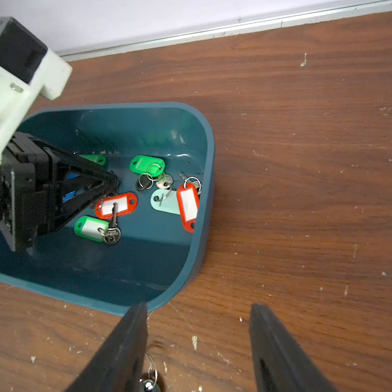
Say whether the storage box seen at <199, 239> is less than 10 cm from the pincer tips. Yes or no? yes
